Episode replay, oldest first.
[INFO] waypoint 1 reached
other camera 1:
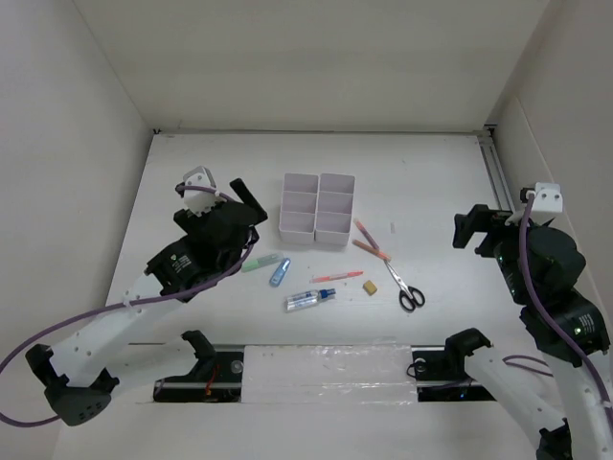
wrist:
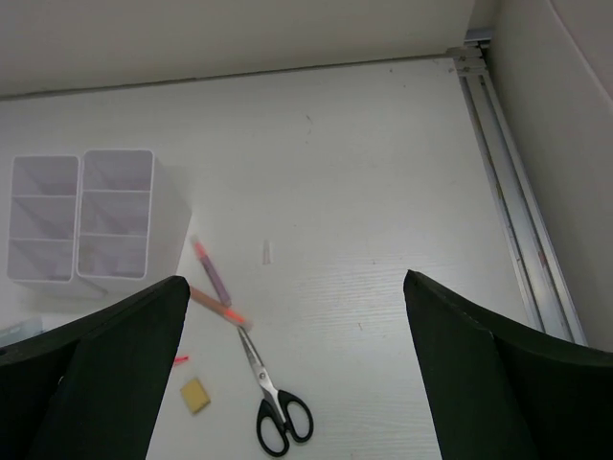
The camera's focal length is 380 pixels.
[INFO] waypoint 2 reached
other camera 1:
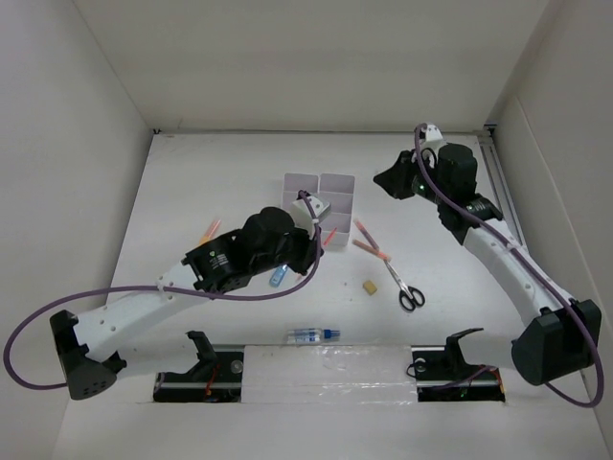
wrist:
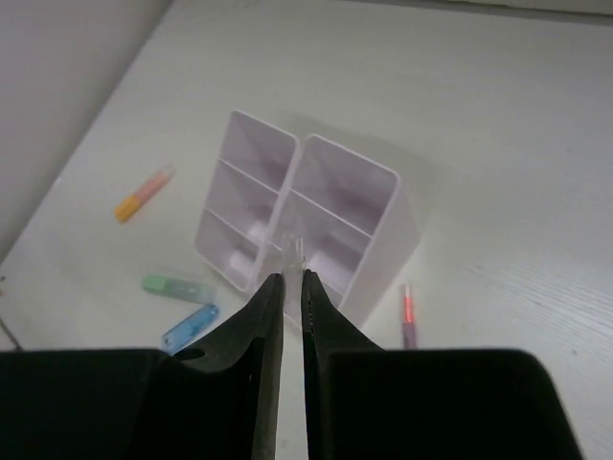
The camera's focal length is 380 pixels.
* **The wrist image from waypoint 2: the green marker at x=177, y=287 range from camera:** 18.9 in
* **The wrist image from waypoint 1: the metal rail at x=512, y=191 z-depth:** 21.2 in
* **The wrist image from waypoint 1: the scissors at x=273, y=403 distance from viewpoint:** 17.0 in
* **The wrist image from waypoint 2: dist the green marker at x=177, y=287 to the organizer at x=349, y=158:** 11.6 in
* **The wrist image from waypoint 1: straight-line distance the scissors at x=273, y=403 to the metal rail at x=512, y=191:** 17.0 in
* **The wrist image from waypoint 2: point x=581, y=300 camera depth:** 12.4 in
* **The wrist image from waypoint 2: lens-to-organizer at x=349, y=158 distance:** 12.0 in
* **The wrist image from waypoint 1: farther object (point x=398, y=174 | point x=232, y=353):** point x=398, y=174
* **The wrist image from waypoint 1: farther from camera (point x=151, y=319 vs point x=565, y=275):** point x=565, y=275
